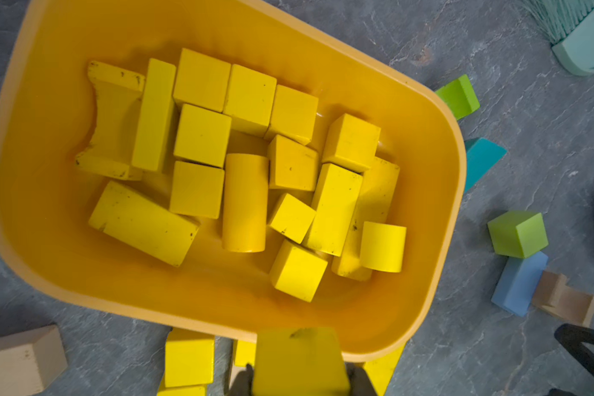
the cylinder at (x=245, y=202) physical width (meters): 0.029
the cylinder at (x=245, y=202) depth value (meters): 0.188
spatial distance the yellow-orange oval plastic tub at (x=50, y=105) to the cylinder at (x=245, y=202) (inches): 4.3
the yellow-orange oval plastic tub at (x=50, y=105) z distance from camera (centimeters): 14.6
